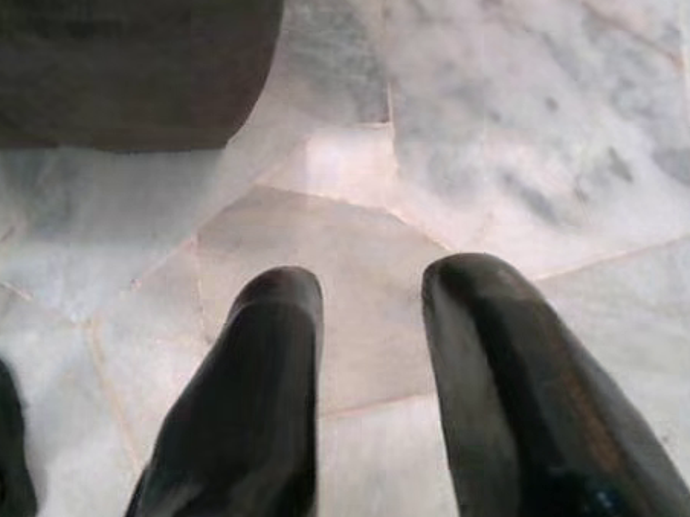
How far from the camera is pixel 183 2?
0.284 m

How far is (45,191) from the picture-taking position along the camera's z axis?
0.634m

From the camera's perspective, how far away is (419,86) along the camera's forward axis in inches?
26.69

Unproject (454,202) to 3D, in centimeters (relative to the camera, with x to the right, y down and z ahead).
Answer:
(11.6, -6.1, 68.4)

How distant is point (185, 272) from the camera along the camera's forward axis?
0.645 metres

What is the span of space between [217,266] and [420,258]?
220mm

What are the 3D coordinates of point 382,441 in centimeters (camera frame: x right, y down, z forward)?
(3.9, 19.5, 65.1)

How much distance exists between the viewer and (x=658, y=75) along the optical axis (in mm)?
697

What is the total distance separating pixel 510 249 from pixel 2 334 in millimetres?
557

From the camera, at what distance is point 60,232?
63.3cm

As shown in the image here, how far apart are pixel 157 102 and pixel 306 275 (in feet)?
1.228

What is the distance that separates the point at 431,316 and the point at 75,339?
24.27 inches

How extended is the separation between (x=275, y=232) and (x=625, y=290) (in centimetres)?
38.8

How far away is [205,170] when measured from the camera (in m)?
0.656

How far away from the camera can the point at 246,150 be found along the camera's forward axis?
0.661 metres

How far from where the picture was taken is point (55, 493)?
610 mm

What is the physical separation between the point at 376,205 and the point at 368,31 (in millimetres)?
187

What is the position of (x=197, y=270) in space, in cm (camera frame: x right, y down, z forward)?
(-15.9, 1.3, 64.7)
